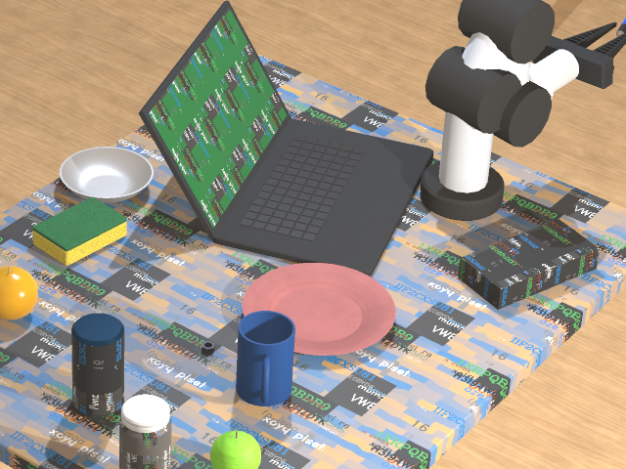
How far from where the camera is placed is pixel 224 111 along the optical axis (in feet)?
10.043

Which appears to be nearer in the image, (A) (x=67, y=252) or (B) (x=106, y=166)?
(A) (x=67, y=252)

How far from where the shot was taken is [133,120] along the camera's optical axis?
4.562 meters

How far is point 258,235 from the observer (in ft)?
9.722

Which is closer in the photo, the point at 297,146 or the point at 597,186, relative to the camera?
the point at 297,146

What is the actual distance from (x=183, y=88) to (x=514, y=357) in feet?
2.040

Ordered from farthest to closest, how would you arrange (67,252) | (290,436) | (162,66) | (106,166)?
(162,66) > (106,166) > (67,252) > (290,436)

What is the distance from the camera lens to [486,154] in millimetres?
3020

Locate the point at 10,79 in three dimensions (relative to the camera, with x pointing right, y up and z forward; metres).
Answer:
(-0.683, 0.350, 4.677)

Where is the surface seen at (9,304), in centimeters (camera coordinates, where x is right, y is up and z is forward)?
(-40.3, -9.3, 275.0)

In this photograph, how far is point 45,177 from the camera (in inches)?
171.64

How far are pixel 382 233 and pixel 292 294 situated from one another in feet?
0.641

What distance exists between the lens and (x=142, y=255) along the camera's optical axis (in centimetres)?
292.9

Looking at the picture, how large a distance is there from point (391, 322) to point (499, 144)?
1813 mm

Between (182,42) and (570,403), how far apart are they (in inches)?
58.80

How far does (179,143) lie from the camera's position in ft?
9.628

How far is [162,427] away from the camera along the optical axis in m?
2.455
